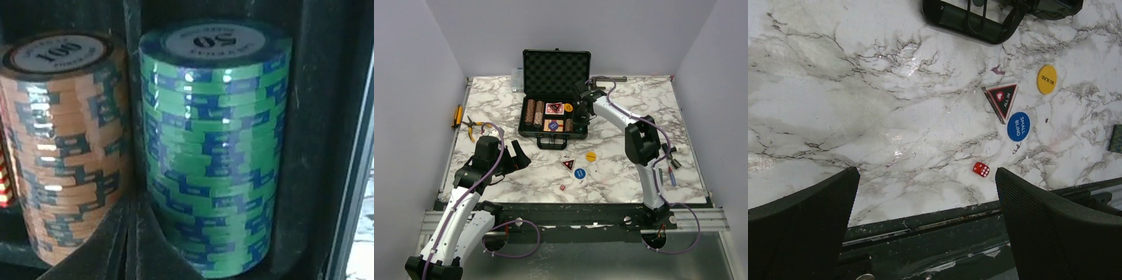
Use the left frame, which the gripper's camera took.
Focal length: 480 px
The spot at pixel [18, 267] sits 16.9 centimetres from the camera.
Depth-wise, of the spot at pixel [341, 277] and the spot at pixel [317, 5], the nearer is the spot at pixel [317, 5].
Seen from the camera, the spot at pixel [112, 67] lies at a depth of 12.9 centimetres.
The spot at pixel [362, 176] is at a depth of 11.4 centimetres.
The spot at pixel [52, 176] sits 13.7 centimetres from the camera.
Measured from the camera, the spot at pixel [145, 223] is 11.6 centimetres away.
